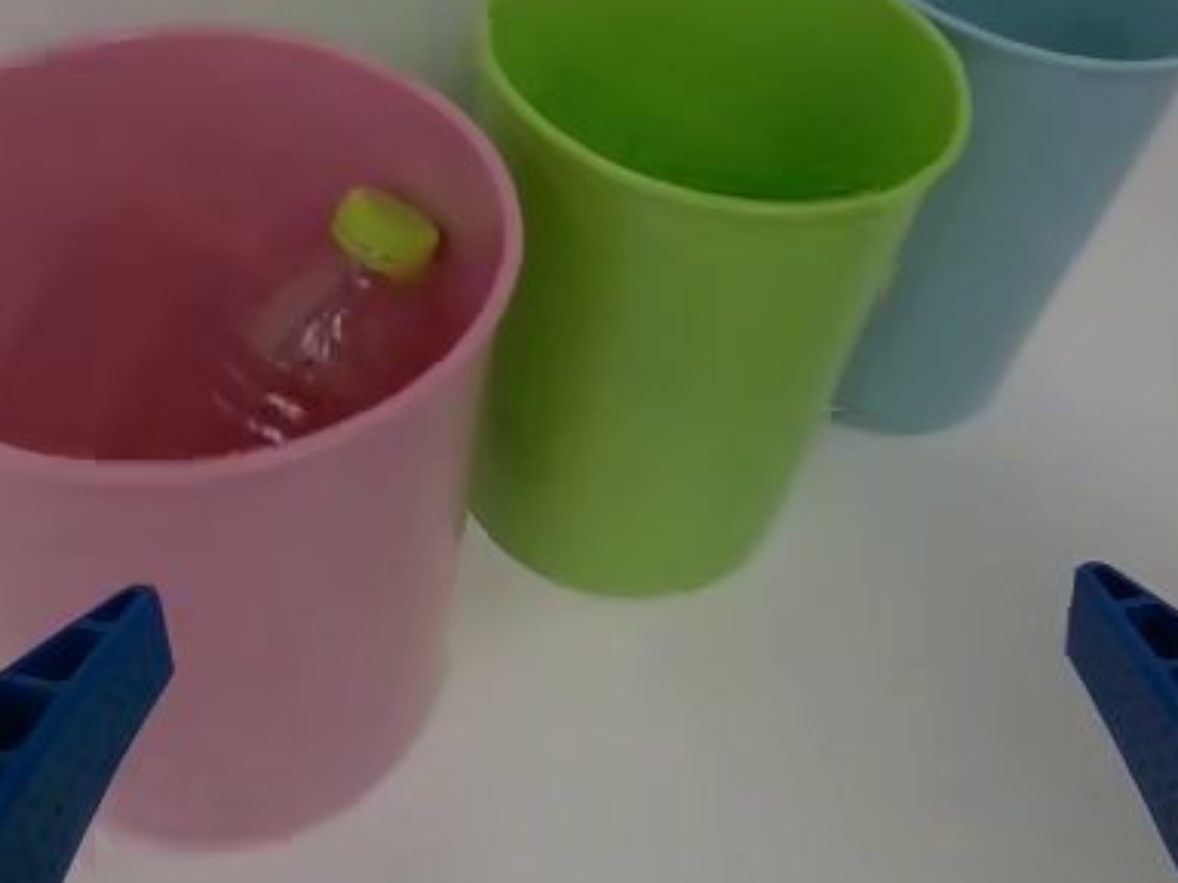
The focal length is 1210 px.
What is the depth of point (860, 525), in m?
0.52
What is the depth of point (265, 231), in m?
0.41
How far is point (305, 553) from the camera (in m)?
0.28
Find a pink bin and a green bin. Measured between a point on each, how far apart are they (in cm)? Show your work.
Pink bin: at (53, 240), depth ≈ 37.3 cm
Green bin: at (786, 145), depth ≈ 49.7 cm
Offset in the image plane ≈ 24.7 cm
Depth offset = 49.7 − 37.3 = 12.4 cm
Distance = √(offset in the image plane² + depth offset²) = √(24.7² + 12.4²) = 27.6 cm
